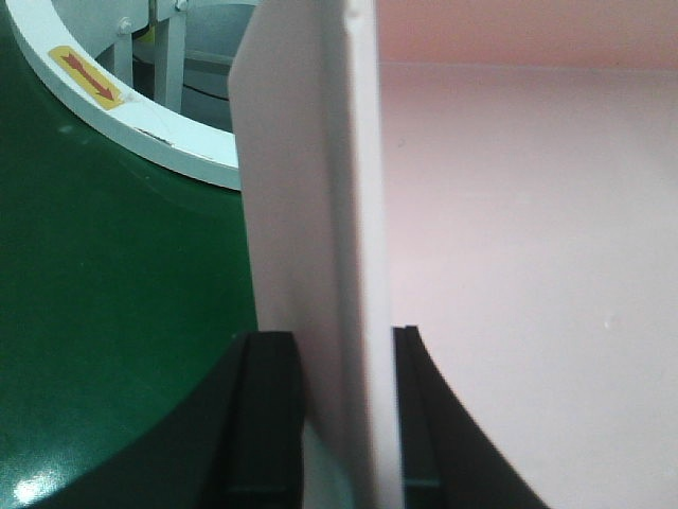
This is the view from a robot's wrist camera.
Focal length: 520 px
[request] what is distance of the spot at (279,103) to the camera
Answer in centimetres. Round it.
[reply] 12 centimetres.
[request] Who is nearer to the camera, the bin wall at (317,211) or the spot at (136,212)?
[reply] The bin wall at (317,211).
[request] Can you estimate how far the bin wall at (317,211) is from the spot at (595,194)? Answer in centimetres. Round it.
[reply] 19 centimetres.
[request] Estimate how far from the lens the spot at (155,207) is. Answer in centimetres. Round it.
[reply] 47 centimetres.
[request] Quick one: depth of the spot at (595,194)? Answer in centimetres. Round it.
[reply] 24 centimetres.
